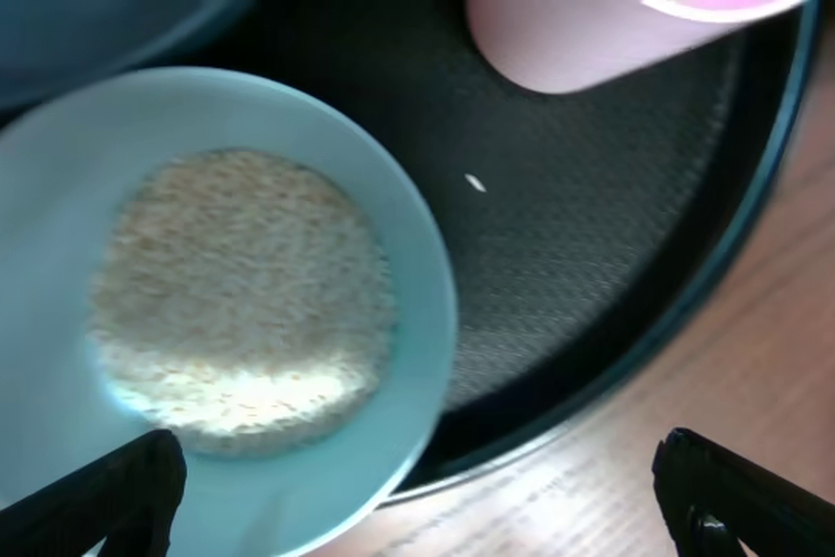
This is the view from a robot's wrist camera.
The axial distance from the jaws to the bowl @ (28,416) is 2.6 cm.
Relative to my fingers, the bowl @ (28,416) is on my left.
